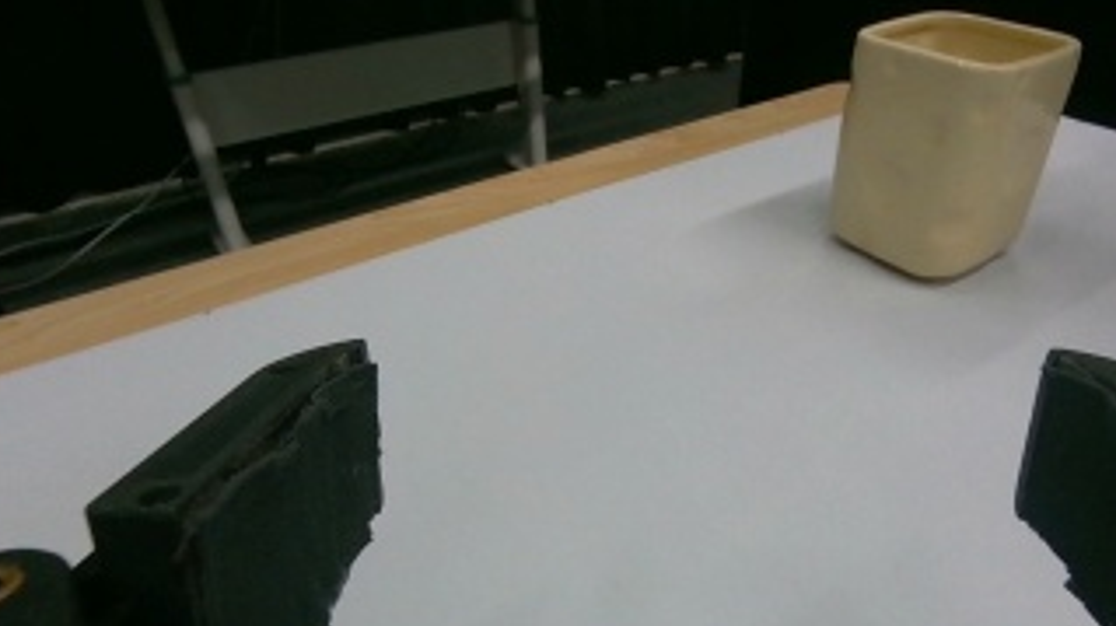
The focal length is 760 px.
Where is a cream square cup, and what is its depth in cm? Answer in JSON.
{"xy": [960, 78], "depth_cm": 32.7}
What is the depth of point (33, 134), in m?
1.741
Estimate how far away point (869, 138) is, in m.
0.374
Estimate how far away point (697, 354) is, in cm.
34.3
